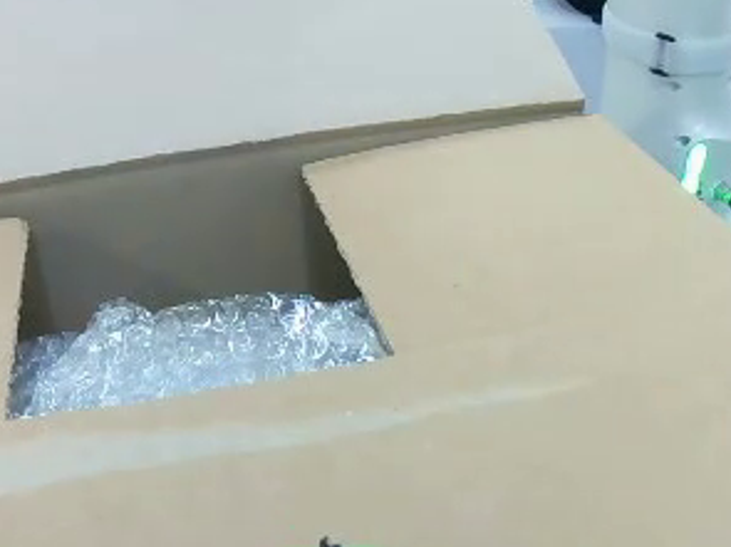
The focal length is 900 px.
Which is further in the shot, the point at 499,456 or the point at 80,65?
the point at 80,65

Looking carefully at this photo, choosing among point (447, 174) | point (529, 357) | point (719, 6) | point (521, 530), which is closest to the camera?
point (521, 530)

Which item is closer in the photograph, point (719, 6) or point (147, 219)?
point (147, 219)

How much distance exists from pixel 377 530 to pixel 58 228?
0.19m

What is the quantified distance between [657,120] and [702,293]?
466 mm

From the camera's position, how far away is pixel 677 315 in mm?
239

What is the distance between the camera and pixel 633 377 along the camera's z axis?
8.59 inches

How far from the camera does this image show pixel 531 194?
0.30m

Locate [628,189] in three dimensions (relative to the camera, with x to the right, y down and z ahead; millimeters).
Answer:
(91, -30, 302)

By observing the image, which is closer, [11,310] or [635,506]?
[635,506]

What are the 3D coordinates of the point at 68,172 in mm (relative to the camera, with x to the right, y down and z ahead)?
(-105, -37, 306)

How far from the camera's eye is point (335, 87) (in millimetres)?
340

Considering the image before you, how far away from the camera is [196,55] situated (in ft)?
1.13

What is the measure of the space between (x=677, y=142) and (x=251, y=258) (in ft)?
1.50

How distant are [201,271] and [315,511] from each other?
0.18m

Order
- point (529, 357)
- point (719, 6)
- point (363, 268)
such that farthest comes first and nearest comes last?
point (719, 6) > point (363, 268) > point (529, 357)

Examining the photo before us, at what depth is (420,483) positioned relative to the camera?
0.19m

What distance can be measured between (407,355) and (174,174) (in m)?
0.14

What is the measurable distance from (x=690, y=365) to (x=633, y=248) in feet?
0.19

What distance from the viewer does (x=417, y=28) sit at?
14.37 inches

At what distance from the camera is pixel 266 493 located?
0.19 meters

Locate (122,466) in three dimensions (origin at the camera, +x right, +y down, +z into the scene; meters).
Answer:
(-0.054, 0.043, 0.192)

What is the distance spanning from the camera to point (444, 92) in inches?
13.57
